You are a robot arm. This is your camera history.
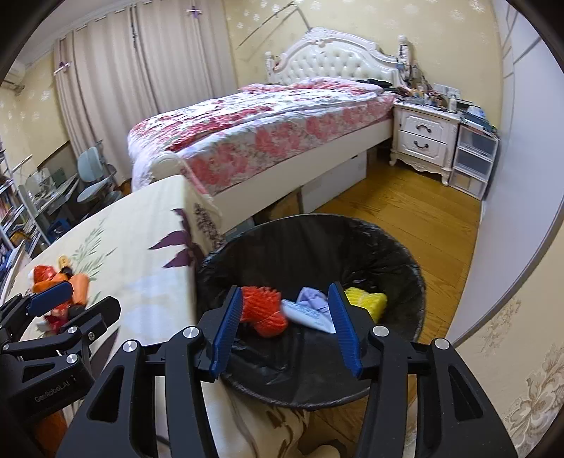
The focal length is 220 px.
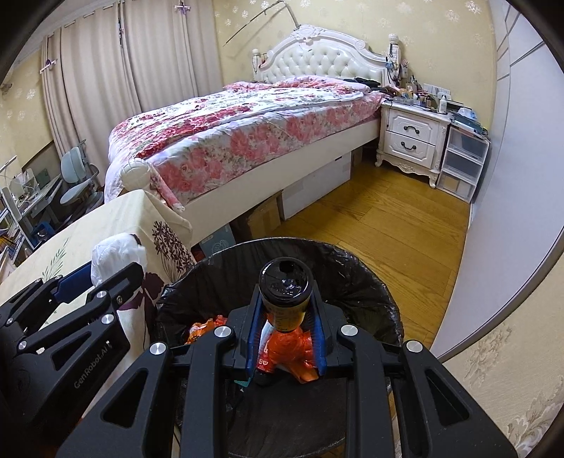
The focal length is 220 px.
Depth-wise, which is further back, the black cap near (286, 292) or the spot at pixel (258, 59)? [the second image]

spot at pixel (258, 59)

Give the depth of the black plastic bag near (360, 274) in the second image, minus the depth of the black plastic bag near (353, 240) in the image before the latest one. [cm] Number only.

-7

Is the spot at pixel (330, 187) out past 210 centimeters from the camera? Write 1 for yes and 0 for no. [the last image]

0

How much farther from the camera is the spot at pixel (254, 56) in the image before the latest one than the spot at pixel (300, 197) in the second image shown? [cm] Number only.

115

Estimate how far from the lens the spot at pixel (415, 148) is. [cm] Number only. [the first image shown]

134

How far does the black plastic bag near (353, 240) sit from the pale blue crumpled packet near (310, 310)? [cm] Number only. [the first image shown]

12

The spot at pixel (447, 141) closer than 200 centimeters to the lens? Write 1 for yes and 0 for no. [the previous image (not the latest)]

1

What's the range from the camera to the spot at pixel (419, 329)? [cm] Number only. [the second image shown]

66

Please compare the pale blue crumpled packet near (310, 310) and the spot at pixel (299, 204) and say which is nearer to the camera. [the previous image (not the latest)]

pale blue crumpled packet near (310, 310)

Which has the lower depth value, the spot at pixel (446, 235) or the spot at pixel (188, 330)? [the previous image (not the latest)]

spot at pixel (188, 330)

